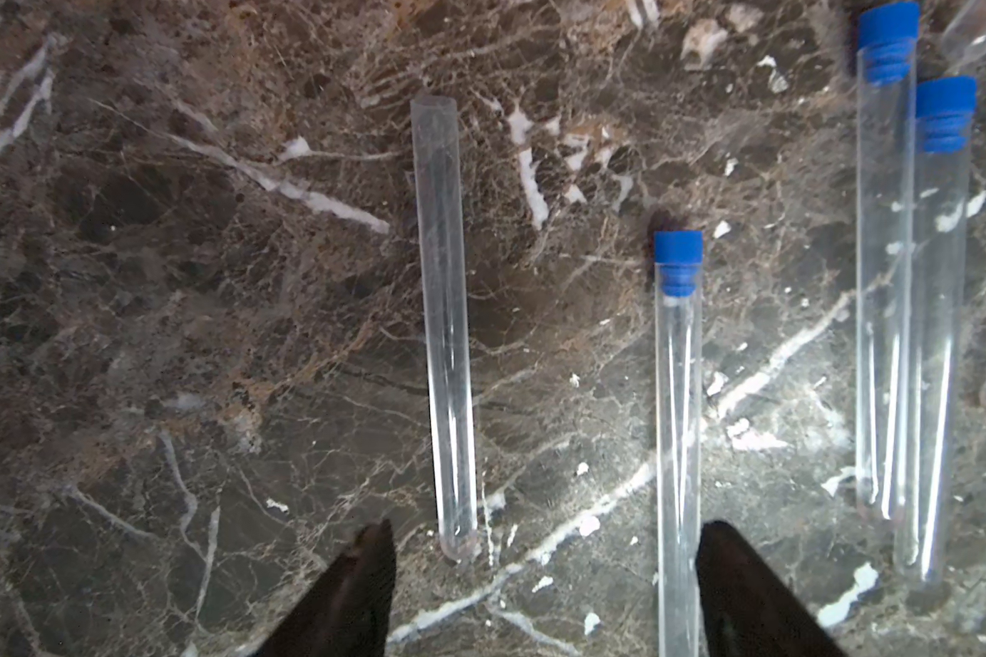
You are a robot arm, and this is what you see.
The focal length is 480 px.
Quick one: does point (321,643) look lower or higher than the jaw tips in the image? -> Lower.
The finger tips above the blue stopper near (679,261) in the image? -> No.
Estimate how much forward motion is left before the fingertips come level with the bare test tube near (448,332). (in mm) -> 83 mm.
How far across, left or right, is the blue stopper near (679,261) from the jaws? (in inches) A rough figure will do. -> 2 in right.
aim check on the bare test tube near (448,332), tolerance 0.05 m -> Yes.
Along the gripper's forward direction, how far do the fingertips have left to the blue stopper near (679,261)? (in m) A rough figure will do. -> 0.08 m.
